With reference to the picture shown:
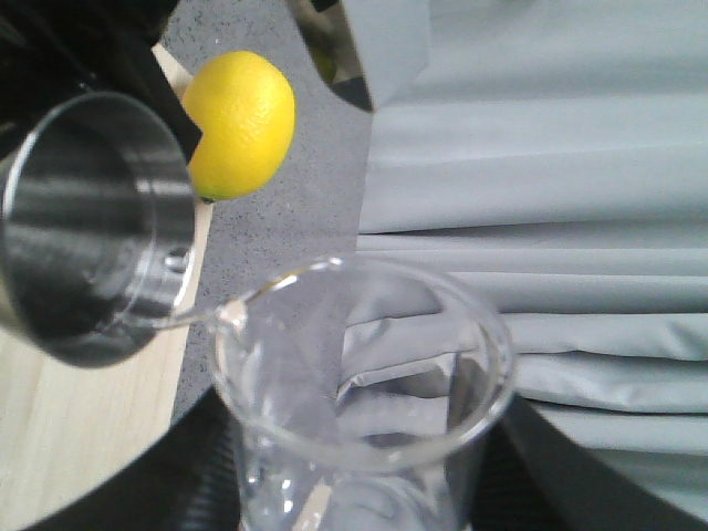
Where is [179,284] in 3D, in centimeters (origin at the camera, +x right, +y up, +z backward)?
(-3.7, -0.7, -11.4)

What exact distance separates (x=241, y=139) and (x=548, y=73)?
0.537 m

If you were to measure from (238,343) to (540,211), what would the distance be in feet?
1.908

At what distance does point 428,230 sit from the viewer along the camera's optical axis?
682 mm

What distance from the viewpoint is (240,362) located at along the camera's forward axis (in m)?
0.106

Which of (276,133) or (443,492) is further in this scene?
(276,133)

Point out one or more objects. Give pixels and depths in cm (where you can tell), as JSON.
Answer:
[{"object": "lemon", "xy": [238, 123], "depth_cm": 28.3}, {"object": "jigger", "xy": [94, 221], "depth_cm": 10.8}, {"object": "clear glass beaker", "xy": [365, 365]}]

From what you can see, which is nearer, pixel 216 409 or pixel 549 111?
pixel 216 409

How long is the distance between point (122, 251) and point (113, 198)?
0.011m

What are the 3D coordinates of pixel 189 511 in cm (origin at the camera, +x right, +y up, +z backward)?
(-2.2, -3.3, -7.1)

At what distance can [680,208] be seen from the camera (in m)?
0.594

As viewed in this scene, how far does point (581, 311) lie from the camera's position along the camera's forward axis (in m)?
0.580

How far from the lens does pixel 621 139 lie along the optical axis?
655mm

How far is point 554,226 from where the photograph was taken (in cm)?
64.3

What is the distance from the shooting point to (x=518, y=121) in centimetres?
70.7

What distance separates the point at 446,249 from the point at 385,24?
549 mm

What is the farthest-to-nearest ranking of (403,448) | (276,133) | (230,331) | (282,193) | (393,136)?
(393,136)
(282,193)
(276,133)
(230,331)
(403,448)

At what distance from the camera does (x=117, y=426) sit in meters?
0.275
